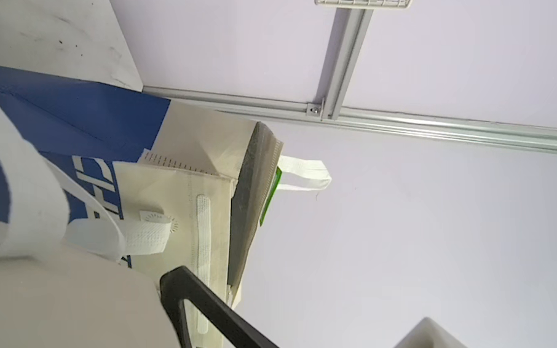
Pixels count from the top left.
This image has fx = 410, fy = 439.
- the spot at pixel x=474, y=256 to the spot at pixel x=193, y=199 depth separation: 52.3 centimetres
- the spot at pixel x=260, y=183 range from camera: 33.2 centimetres
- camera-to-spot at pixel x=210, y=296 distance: 19.9 centimetres
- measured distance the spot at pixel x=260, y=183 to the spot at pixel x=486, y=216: 63.6 centimetres
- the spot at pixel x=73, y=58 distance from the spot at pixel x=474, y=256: 73.4 centimetres
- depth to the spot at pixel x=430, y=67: 75.6 centimetres
